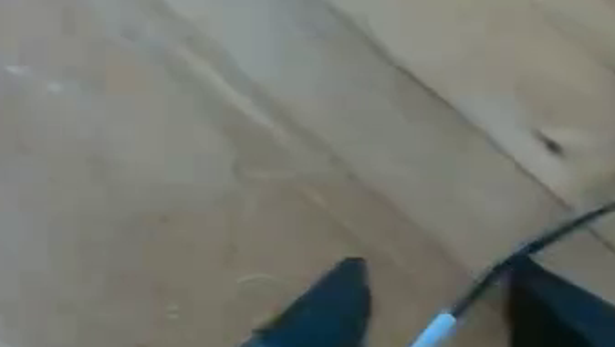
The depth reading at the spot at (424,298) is 4.1 inches.
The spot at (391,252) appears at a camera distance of 4.1 inches.
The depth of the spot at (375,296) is 4.1 inches.
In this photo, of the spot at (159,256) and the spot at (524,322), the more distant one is the spot at (159,256).
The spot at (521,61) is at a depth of 3.9 inches.
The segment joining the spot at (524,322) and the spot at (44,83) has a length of 3.6 inches.
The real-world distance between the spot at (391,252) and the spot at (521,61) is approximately 1.6 inches.
